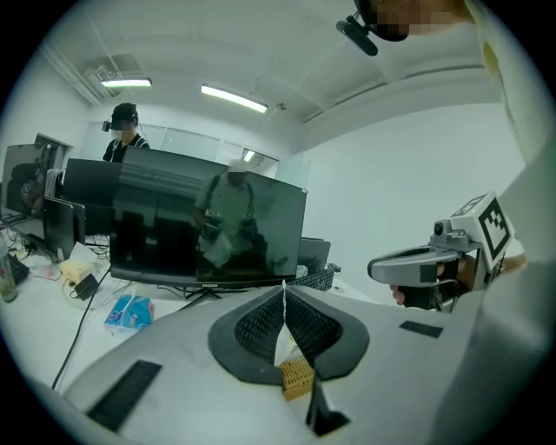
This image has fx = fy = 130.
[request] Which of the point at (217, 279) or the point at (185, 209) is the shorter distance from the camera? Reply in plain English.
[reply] Should be the point at (185, 209).
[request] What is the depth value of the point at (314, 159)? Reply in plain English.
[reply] About 228 centimeters.
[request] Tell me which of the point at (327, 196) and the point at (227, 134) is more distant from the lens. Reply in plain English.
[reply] Farther: the point at (227, 134)
